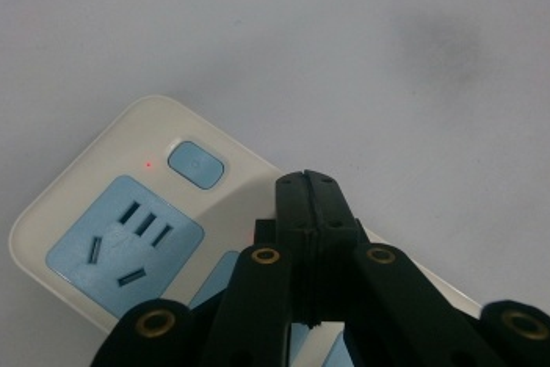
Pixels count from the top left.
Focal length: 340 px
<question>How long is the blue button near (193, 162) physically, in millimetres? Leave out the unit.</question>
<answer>17</answer>
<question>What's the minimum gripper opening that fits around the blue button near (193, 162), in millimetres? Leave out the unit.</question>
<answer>10</answer>
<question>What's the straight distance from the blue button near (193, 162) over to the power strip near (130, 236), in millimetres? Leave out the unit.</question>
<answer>30</answer>
